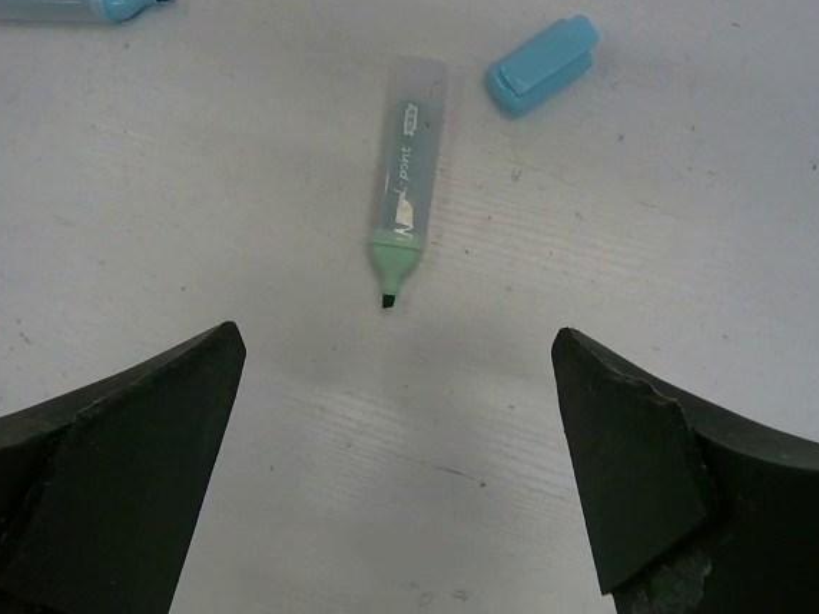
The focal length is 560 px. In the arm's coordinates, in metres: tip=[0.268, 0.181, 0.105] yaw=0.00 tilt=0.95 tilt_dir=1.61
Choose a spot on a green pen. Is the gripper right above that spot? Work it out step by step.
Green pen: at (414, 119)
Spot straight below the gripper: (414, 330)
Error right in the image ~ 0.000 m
Error up in the image ~ 0.086 m
Image right, in the arm's axes = (cos(yaw), sin(yaw)) = (cos(0.00), sin(0.00)) = (1.000, 0.000)
Image up, in the arm's axes = (-sin(yaw), cos(yaw)) = (0.000, 1.000)
Move = error right * image right + error up * image up = 0.000 * (1.000, 0.000) + 0.086 * (0.000, 1.000) = (0.000, 0.086) m
New position = tip + move = (0.268, 0.181) + (0.000, 0.086) = (0.268, 0.267) m
Length of the move = sqrt(0.000**2 + 0.086**2) = 0.086 m
Lined up (within 0.02 m)? 0.086 >= 0.02, so no
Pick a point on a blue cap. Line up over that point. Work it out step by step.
Blue cap: at (554, 56)
Spot straight below the gripper: (414, 330)
Error right in the image ~ 0.056 m
Error up in the image ~ 0.111 m
Image right, in the arm's axes = (cos(yaw), sin(yaw)) = (cos(0.00), sin(0.00)) = (1.000, 0.000)
Image up, in the arm's axes = (-sin(yaw), cos(yaw)) = (0.000, 1.000)
Move = error right * image right + error up * image up = 0.056 * (1.000, 0.000) + 0.111 * (0.000, 1.000) = (0.056, 0.111) m
New position = tip + move = (0.268, 0.181) + (0.056, 0.111) = (0.324, 0.292) m
Length of the move = sqrt(0.056**2 + 0.111**2) = 0.124 m
Lined up already (within 0.02 m)? 0.124 >= 0.02, so no
